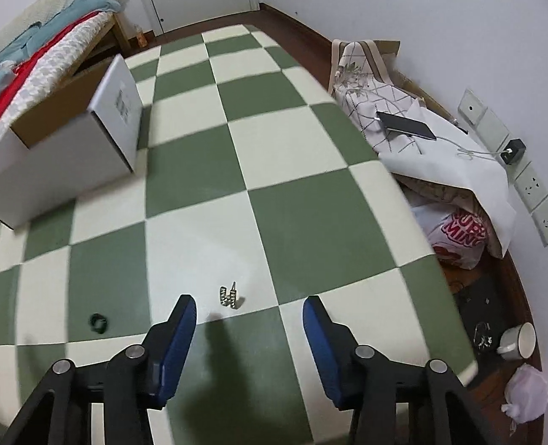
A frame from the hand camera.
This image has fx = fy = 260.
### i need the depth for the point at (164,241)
Approximately 0.161m.

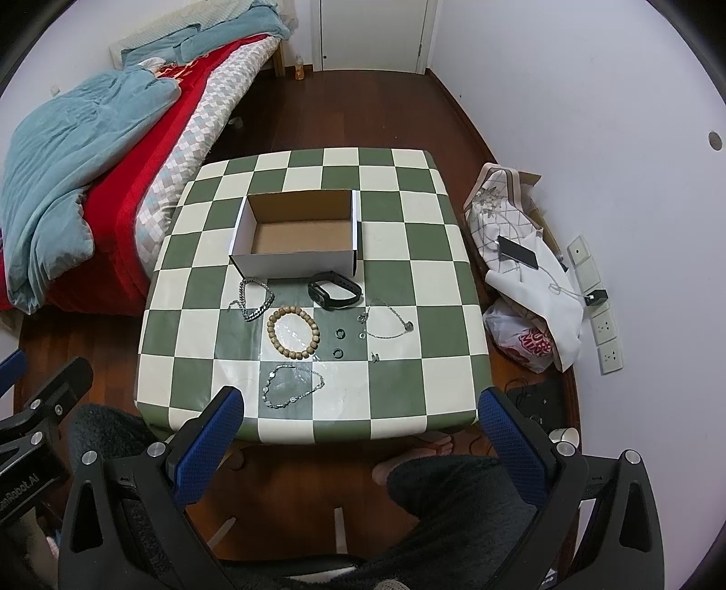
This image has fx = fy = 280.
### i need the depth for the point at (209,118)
Approximately 0.641m.

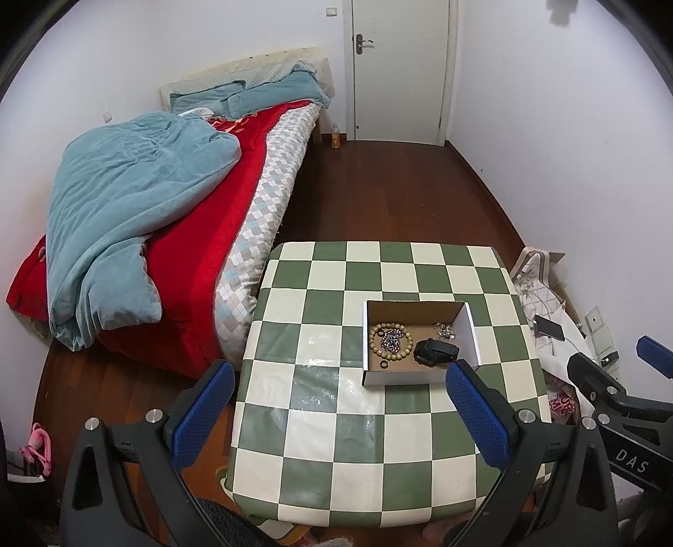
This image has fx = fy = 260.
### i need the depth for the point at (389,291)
Approximately 0.512m.

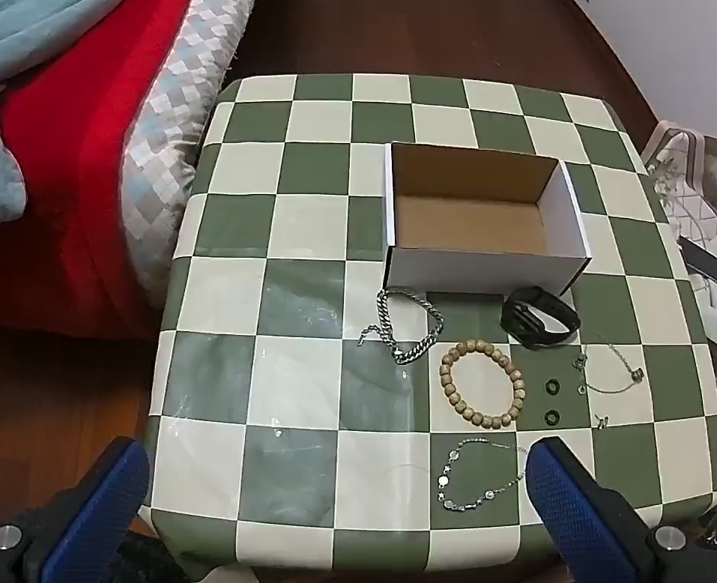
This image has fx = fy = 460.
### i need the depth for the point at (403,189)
Approximately 0.470m.

